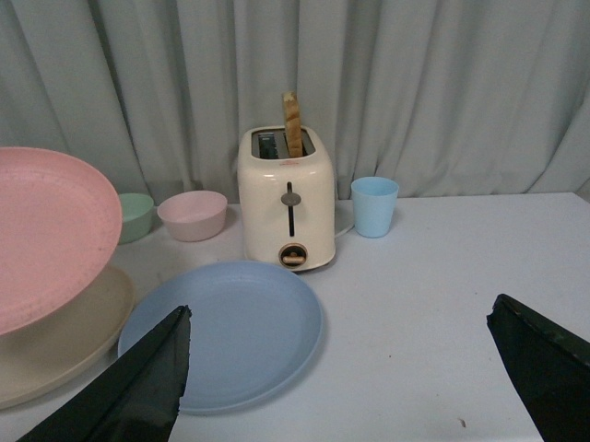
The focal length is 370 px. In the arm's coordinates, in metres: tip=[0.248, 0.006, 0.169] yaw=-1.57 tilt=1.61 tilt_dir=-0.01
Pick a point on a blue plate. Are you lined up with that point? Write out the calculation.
Blue plate: pixel (222, 332)
Where the gripper would land if it went straight down: below the image
Gap right in the image ≈ -0.102 m
Gap up in the image ≈ 0.250 m
Image right, in the arm's axes = (cos(yaw), sin(yaw)) = (cos(-1.57), sin(-1.57)) = (0.001, -1.000)
Image up, in the arm's axes = (-sin(yaw), cos(yaw)) = (1.000, 0.001)
Move = gap right × image right + gap up × image up = -0.102 × (0.001, -1.000) + 0.250 × (1.000, 0.001) = (0.250, 0.102) m
Target = tip + move = (0.248, 0.006) + (0.250, 0.102) = (0.498, 0.108) m
Length of the move = √(0.250² + 0.102²) = 0.270 m
Lined up (within 0.02 m)? 0.270 ≥ 0.02, so no
